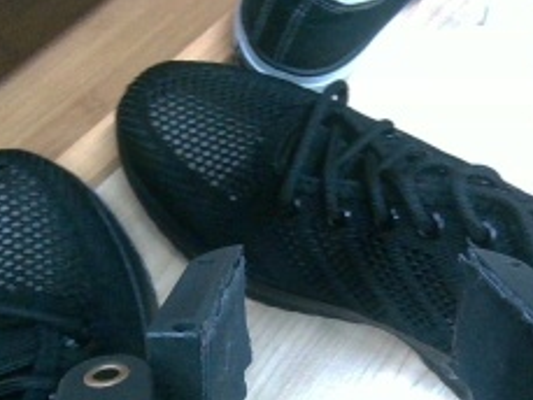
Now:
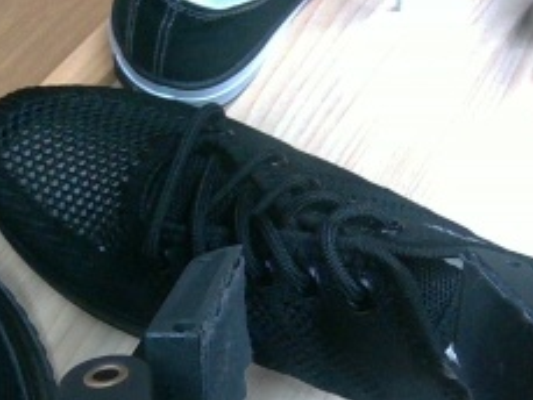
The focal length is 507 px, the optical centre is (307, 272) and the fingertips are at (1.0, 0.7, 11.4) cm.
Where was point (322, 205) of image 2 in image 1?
[436, 165]
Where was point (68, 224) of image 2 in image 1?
[203, 175]
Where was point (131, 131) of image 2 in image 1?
[264, 101]
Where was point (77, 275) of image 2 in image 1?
[203, 222]
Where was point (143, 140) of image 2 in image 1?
[275, 109]
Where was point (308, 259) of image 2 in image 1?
[434, 206]
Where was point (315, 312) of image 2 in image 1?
[433, 255]
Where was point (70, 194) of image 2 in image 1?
[208, 150]
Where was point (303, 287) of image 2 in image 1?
[427, 231]
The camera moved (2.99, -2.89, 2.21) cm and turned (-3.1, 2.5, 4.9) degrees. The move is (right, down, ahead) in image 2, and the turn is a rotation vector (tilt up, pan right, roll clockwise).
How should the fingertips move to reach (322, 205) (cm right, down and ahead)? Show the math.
Same point in image 1: (436, 165)
Lens distortion: small
Corrected for the turn = (436, 165) rotated by (3.1, -2.5, -4.9) degrees = (404, 127)
Shift in x = 404 - 322 = 82 px
Pixels from centre = 404 - 307 = 97 px
Depth = (focal length * move right - pixels from centre * move ahead) / shift = (507 * 2.99 - 97 * 2.21) / 82 = (1515.93 - 214.37) / 82 = 1301.56 / 82 = 15.9 cm
Right of the camera = (x - centre x) * depth / focal length = (322 - 307) * 15.9 / 507 = 0.5 cm
Down from the camera = (y - centre y) * depth / focal length = (205 - 272) * 15.9 / 507 = -2.1 cm
From the fingertips = (right, down, depth) - fingertips = (0.5, -2.1, 15.9) - (1.0, 0.7, 11.4) = (-0.5, -2.8, 4.5) cm
Between the fingers? no
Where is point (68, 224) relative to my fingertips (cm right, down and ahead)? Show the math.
Same point in image 1: (203, 175)
Lens distortion: small
Corrected for the turn = (203, 175) rotated by (3.1, -2.5, -4.9) degrees = (169, 156)
Shift in x = 169 - 68 = 101 px
Pixels from centre = 169 - 307 = -138 px
Depth = (focal length * move right - pixels from centre * move ahead) / shift = (507 * 2.99 - (-138) * 2.21) / 101 = (1515.93 - (-304.98)) / 101 = 1820.91 / 101 = 18.0 cm
Right of the camera = (x - centre x) * depth / focal length = (68 - 307) * 18.0 / 507 = -8.5 cm
Down from the camera = (y - centre y) * depth / focal length = (224 - 272) * 18.0 / 507 = -1.7 cm
From the fingertips = (right, down, depth) - fingertips = (-8.5, -1.7, 18.0) - (1.0, 0.7, 11.4) = (-9.5, -2.4, 6.6) cm
Between the fingers? no
